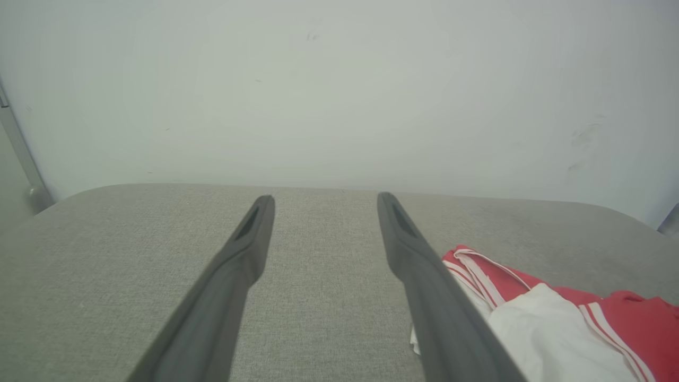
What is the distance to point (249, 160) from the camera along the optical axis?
626 mm

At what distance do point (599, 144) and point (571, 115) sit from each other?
146mm

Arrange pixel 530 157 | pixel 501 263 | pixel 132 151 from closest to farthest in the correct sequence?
pixel 501 263 → pixel 132 151 → pixel 530 157

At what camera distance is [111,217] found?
35.0 centimetres

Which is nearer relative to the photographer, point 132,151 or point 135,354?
point 135,354

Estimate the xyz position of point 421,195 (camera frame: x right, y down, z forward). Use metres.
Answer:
(0.160, 0.024, 0.493)

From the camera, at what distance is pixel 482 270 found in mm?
287

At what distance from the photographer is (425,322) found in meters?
0.06

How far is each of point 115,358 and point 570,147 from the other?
3.179 feet

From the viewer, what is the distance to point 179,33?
50.0 cm

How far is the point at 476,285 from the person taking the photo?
0.28 m

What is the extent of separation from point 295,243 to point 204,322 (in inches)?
10.73

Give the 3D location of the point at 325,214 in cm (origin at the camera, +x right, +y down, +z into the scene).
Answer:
(-1.8, 4.8, 39.3)

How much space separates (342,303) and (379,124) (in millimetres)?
450

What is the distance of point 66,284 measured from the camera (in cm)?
24.5

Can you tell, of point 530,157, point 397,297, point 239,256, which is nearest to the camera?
point 239,256

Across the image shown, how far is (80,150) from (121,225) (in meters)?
0.43

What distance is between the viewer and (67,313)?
218mm

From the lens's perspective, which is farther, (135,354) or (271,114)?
(271,114)

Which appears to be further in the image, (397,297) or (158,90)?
(158,90)

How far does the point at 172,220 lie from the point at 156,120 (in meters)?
0.34

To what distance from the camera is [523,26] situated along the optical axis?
0.55 metres

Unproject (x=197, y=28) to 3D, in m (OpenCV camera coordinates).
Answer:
(-0.274, -0.302, 0.499)
